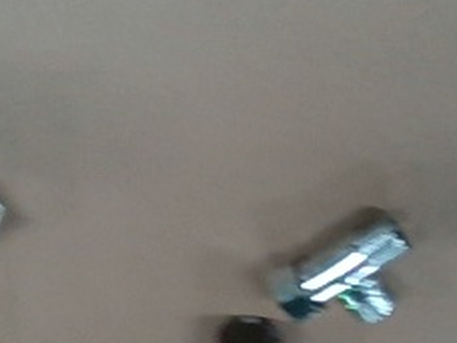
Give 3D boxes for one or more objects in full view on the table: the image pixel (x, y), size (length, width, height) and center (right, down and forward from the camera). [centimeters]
silver metal object: [345, 271], [5.2, 4.5, 2.3], [4.5, 3.7, 32.3] cm

